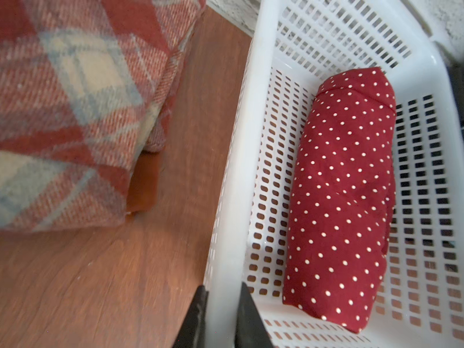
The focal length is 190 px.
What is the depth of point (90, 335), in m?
0.134
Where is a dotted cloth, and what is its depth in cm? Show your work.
Pixel: (343, 184)
Edge pixels: (326, 320), (359, 69)
Size in pixels = sqrt((359 - 326)^2 + (320 - 69)^2) = 253 px
Real size ≈ 26.1 cm
Depth = focal length * real size / size in pixels = 190 * 26.1 / 253 = 19.6 cm
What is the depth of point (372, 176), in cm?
20.1
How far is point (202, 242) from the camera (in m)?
0.178
